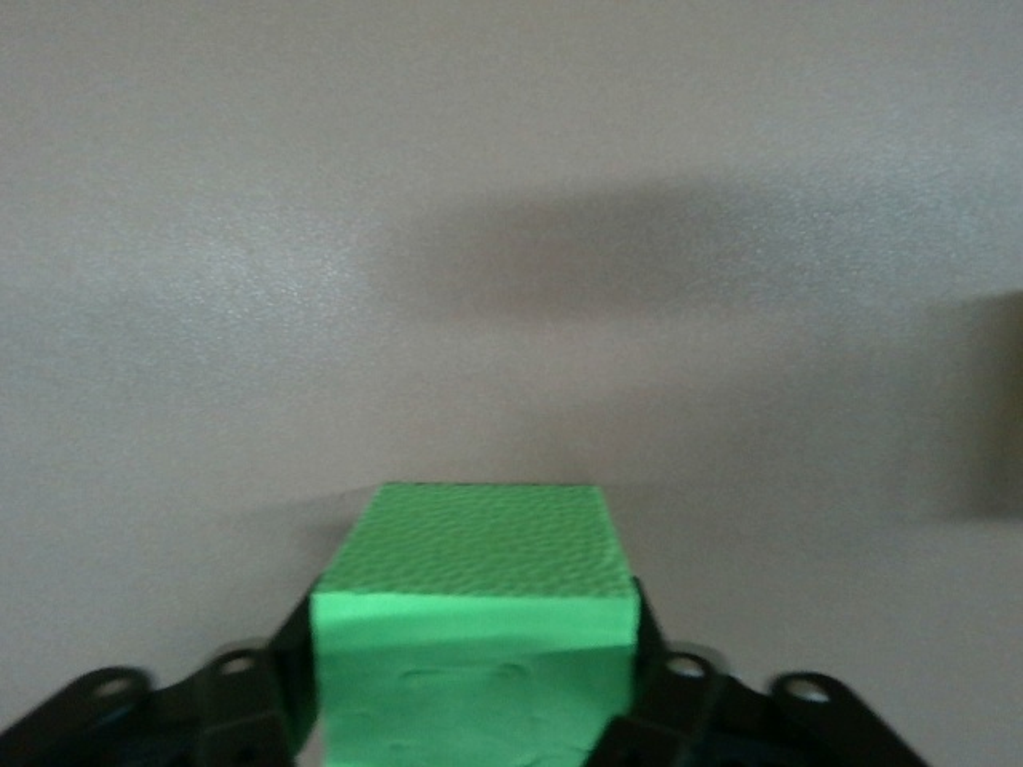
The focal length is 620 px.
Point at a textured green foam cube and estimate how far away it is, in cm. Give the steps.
Pixel: (477, 606)
Endpoints: (314, 625), (635, 625)
Apparent size = 635 - 314 = 321 px
Real size: about 6.0 cm
Depth = focal length * real size / apparent size = 620 * 6.0 / 321 = 11.6 cm
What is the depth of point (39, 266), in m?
0.160
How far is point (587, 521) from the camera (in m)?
0.149
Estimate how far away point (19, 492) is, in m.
0.171
